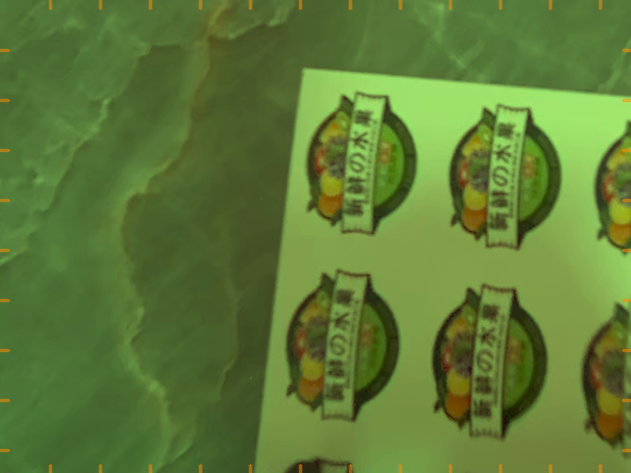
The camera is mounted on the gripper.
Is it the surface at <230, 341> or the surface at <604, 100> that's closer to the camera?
The surface at <604, 100>
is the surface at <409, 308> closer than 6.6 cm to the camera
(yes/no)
No
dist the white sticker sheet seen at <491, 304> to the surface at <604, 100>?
3.9 cm
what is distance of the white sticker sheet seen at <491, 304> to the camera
10.0 cm
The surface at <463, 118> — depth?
10.2 cm
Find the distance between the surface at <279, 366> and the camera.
11.3 cm
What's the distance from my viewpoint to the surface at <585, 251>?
9.5 cm
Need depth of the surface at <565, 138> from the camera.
9.6 cm
